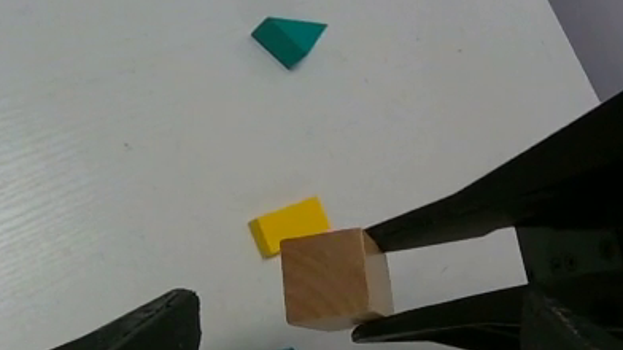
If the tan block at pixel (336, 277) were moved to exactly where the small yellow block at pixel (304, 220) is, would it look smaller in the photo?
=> yes
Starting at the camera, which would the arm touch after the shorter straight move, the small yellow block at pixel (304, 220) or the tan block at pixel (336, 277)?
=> the tan block
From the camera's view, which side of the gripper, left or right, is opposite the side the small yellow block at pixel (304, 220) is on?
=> right
